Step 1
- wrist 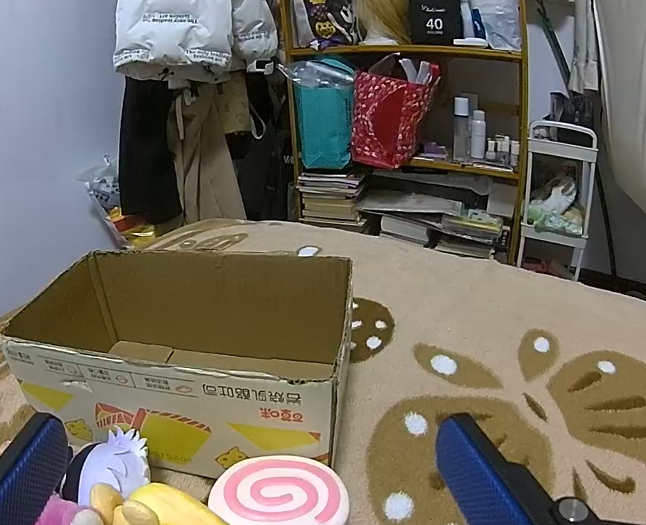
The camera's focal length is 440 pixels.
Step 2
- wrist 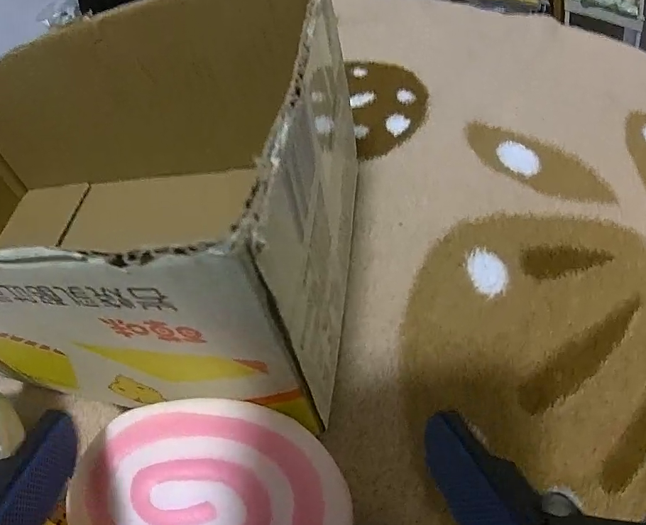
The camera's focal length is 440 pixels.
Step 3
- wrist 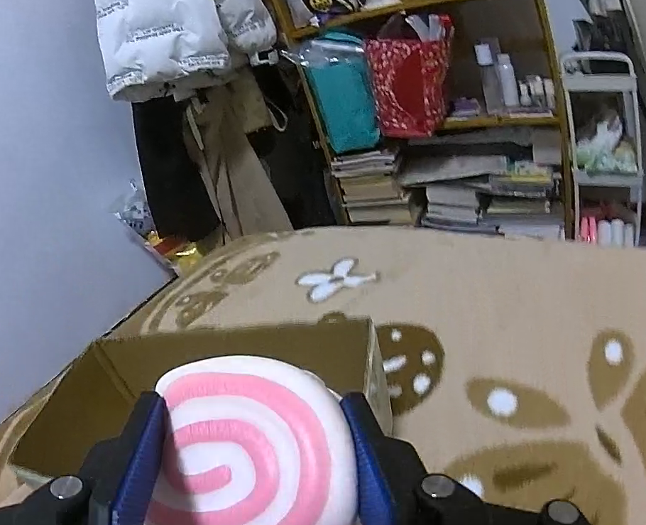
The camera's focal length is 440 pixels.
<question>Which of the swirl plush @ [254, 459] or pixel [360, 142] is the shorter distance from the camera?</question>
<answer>the swirl plush @ [254, 459]</answer>
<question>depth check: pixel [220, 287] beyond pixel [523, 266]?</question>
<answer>yes</answer>
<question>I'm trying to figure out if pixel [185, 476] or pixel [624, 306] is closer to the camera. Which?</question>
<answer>pixel [185, 476]</answer>
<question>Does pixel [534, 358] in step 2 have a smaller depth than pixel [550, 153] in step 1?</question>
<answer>yes</answer>
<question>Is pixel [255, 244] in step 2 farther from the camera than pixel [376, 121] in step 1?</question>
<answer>no</answer>
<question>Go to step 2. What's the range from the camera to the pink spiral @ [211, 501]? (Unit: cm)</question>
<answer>9.5 centimeters</answer>
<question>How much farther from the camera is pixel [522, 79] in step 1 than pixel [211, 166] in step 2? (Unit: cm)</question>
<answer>74.8 centimeters</answer>
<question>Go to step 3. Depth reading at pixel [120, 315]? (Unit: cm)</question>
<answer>135.0 centimeters</answer>
